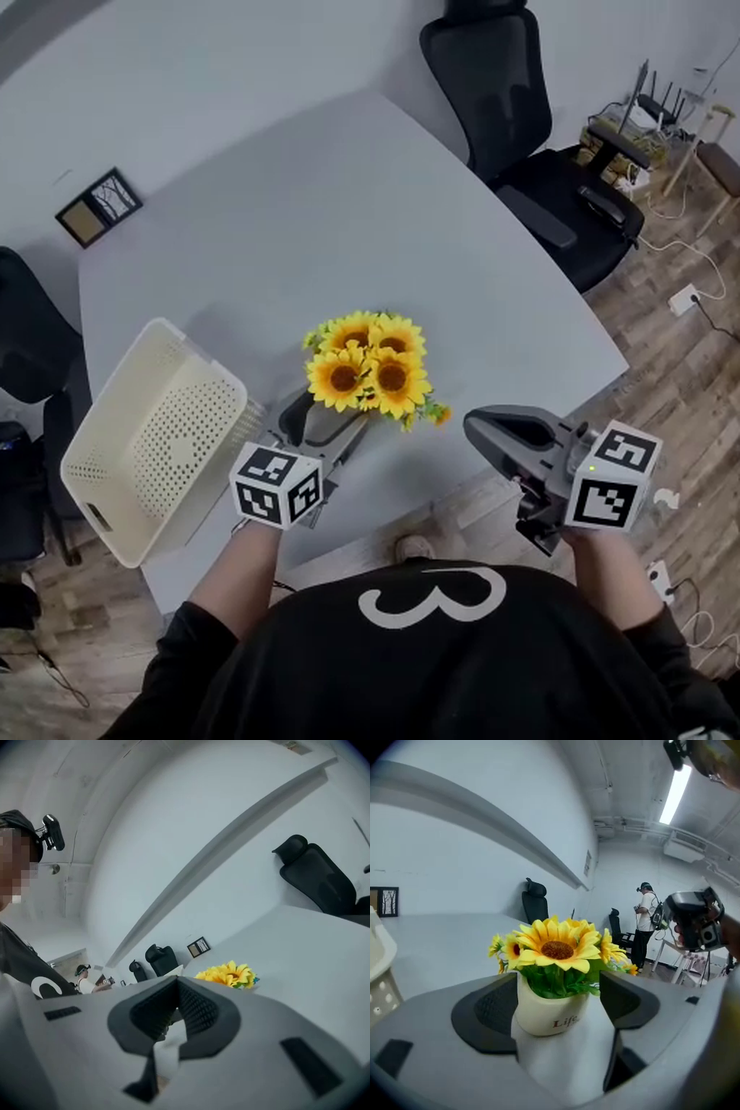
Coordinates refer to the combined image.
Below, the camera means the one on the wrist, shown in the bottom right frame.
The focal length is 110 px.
farther from lens, the spot at pixel (x=571, y=823) or the spot at pixel (x=460, y=917) - the spot at pixel (x=571, y=823)
the spot at pixel (x=591, y=830) distance to camera - 1.82 m
straight-line distance the spot at pixel (x=460, y=917) to the spot at pixel (x=571, y=823) - 1.65 m
nearer of the spot at pixel (x=564, y=876) and the spot at pixel (x=600, y=919) - the spot at pixel (x=564, y=876)
the spot at pixel (x=640, y=839) distance from lens - 1.89 m
distance from the spot at pixel (x=628, y=946) to the spot at pixel (x=640, y=839) - 2.71 m
the spot at pixel (x=564, y=876) distance from the spot at pixel (x=600, y=919) - 1.55 m
